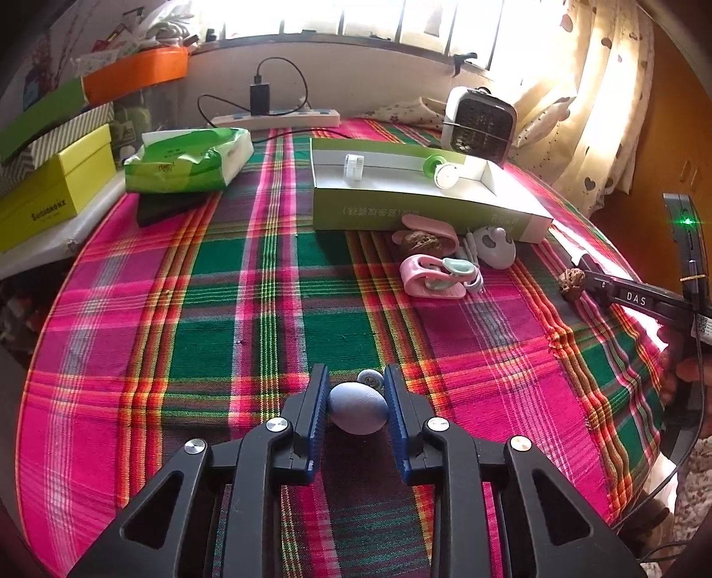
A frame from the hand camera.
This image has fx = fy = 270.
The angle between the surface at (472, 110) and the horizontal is 88°.
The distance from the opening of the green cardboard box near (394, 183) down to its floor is 4 centimeters.
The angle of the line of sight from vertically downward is 44°.
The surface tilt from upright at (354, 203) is 1°.
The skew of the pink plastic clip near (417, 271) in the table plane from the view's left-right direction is 3°.
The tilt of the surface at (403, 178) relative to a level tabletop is 1°.
